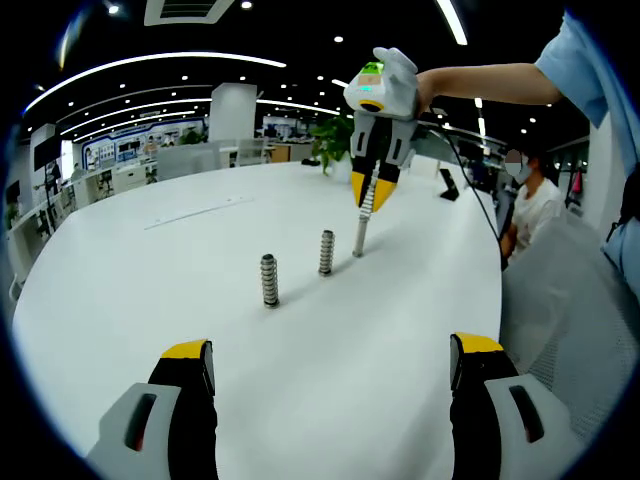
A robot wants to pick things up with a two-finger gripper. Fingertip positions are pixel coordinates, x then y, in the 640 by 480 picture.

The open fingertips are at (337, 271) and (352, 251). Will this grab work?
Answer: No

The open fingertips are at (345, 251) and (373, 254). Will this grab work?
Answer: No

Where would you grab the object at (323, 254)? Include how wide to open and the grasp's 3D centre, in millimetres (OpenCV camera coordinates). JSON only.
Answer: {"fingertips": [[317, 246], [338, 263]], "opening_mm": 45, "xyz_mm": [-3, 15, 262]}

